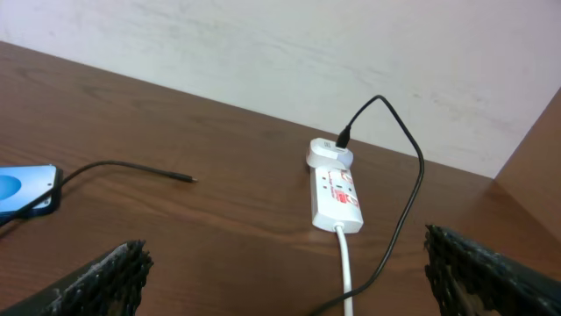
> Say whether the phone at <26, 180> is left of the gripper.
yep
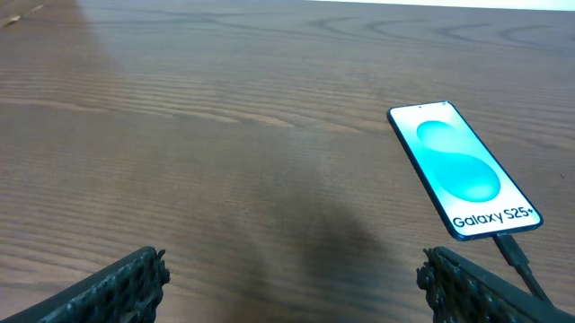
> Say whether the phone at <483, 206> is left of the gripper.
nope
